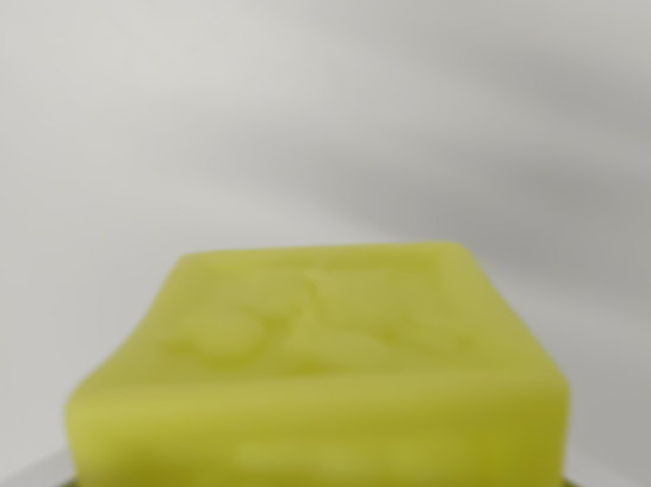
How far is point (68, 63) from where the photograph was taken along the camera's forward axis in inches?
12.37

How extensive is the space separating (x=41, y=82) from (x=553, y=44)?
0.867ft

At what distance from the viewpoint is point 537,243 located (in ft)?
1.11

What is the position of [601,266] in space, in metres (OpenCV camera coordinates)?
(0.157, 0.013, 0.343)

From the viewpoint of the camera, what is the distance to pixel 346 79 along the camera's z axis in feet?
1.03

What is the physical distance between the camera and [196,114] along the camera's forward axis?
0.32m

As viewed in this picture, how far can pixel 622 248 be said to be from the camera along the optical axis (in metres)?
0.34

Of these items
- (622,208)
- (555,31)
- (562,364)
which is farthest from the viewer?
(562,364)

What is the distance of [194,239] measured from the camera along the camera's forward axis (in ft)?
1.12

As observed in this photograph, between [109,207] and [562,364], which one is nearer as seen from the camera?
[109,207]

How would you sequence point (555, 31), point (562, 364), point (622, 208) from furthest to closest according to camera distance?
point (562, 364), point (622, 208), point (555, 31)

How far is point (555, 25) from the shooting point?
0.31 metres

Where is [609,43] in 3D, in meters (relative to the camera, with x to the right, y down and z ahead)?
(0.145, -0.102, 0.309)

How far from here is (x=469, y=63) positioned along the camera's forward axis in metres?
0.31

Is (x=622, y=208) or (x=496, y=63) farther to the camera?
(x=622, y=208)

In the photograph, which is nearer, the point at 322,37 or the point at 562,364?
the point at 322,37

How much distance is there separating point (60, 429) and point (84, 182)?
6.24 inches

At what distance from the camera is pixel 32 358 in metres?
0.36

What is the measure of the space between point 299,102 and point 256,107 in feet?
0.07

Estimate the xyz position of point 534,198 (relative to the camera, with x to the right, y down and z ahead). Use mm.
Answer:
(115, -25, 332)

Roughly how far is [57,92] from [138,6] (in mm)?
62

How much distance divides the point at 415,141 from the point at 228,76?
0.10 meters

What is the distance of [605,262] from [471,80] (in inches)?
5.10
